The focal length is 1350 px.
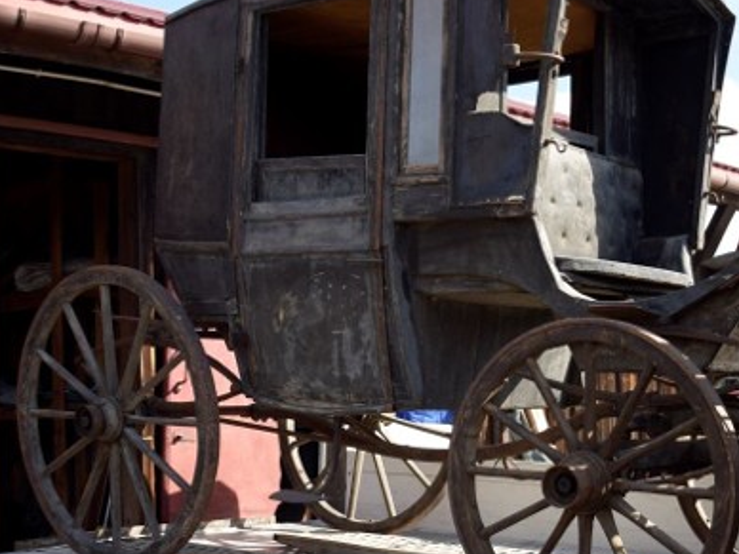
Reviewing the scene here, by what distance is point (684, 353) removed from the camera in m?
3.84

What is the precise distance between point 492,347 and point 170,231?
4.19 ft

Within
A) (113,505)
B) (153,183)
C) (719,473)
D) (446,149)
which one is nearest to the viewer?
(719,473)

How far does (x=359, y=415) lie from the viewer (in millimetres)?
4822

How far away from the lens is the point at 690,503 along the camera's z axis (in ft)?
14.1

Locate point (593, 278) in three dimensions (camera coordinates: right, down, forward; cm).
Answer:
(72, 1, 433)

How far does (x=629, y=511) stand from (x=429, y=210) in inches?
44.6

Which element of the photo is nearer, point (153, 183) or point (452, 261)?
point (452, 261)

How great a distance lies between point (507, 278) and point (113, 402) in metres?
1.74

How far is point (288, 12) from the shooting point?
482cm

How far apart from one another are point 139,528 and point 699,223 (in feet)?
8.10

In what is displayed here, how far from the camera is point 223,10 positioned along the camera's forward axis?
491 cm

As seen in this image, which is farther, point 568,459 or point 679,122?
point 679,122

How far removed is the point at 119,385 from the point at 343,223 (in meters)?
1.24

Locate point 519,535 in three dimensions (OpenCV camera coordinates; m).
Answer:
(0.61, 1.06, 5.46)

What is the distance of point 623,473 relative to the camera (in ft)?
12.2

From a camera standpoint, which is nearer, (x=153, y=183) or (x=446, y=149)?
(x=446, y=149)

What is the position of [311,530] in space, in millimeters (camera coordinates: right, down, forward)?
(-251, 1095, 5826)

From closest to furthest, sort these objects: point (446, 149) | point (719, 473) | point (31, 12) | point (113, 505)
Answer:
point (719, 473) < point (446, 149) < point (113, 505) < point (31, 12)

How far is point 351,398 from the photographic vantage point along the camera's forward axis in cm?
452

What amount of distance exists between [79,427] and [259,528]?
1.06m

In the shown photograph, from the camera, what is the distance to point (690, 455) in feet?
12.7

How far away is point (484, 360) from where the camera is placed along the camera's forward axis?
478 centimetres
